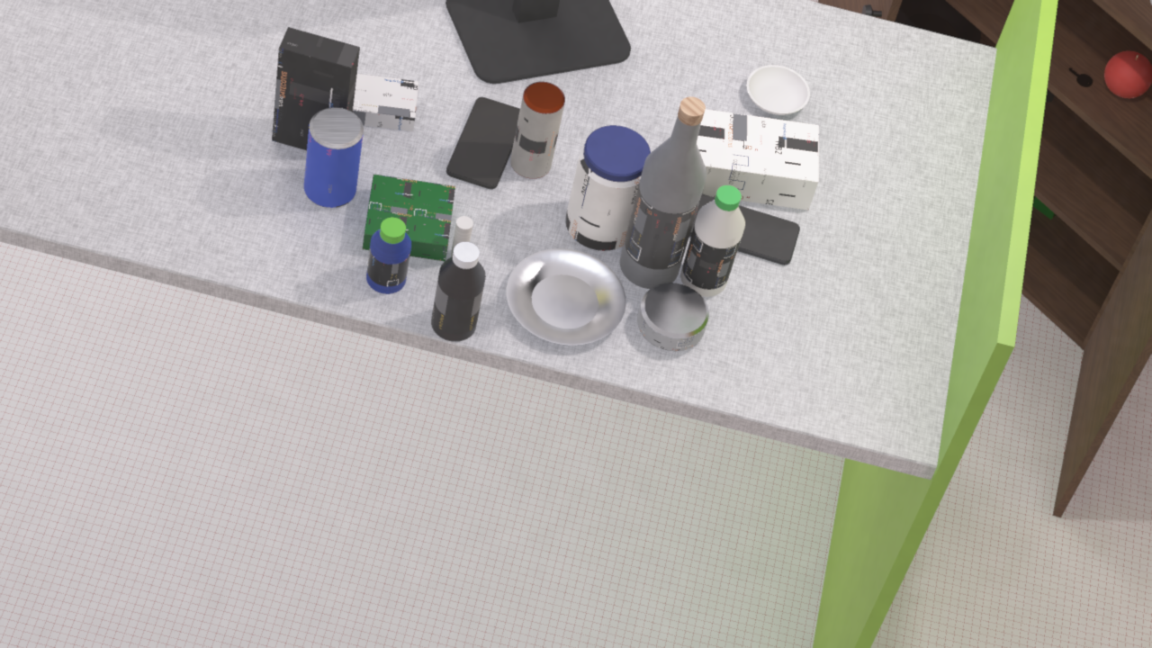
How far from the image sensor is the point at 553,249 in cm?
316.3

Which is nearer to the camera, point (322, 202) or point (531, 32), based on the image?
point (322, 202)

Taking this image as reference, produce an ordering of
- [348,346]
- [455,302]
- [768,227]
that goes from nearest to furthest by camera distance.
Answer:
[455,302] → [768,227] → [348,346]

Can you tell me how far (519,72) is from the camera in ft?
10.957

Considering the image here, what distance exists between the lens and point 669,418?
4.098 metres

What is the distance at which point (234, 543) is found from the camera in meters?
3.843

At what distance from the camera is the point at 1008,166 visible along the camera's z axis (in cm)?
311.0

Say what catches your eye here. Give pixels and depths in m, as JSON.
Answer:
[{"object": "box", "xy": [414, 211], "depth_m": 3.146}, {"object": "bottle", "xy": [389, 257], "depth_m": 3.047}]

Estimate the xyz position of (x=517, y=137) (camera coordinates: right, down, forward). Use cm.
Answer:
(-7.4, -23.5, 320.4)

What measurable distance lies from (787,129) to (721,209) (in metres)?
0.267

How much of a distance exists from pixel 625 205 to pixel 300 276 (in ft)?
1.333

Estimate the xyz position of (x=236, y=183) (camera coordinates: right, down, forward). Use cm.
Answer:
(-42.4, -17.6, 317.2)

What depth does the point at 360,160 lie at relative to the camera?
322.3 cm

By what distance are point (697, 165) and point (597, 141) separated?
0.151m

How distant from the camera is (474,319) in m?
3.057

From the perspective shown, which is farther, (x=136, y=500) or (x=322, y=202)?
(x=136, y=500)

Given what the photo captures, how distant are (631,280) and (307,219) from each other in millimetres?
409

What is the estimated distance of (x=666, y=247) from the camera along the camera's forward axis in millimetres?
3102
